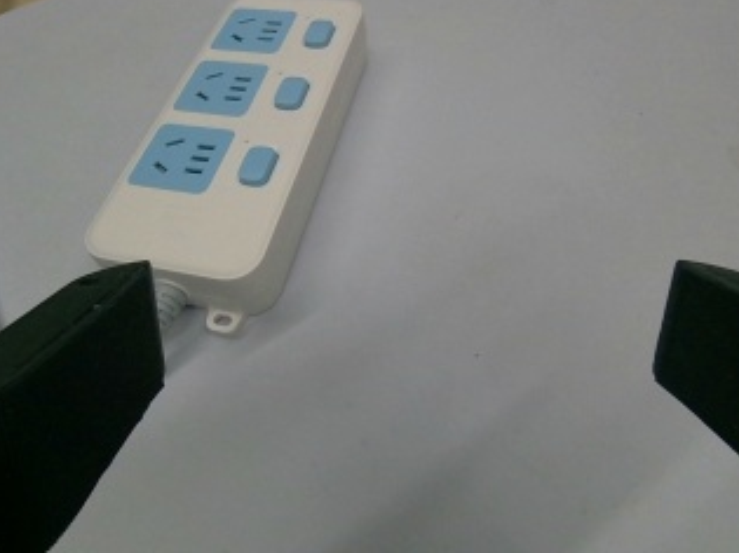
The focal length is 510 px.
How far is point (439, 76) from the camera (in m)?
0.26
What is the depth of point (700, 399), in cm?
8.5
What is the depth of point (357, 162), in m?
0.23
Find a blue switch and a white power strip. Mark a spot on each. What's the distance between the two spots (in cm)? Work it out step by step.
Blue switch: at (261, 158), depth ≈ 19.4 cm
White power strip: at (207, 207), depth ≈ 18.7 cm
Difference in the image plane ≈ 2.7 cm
Depth difference = 19.4 - 18.7 = 0.7 cm
Total distance = √(difference in the image plane² + depth difference²) = √(2.7² + 0.7²) = 2.8 cm
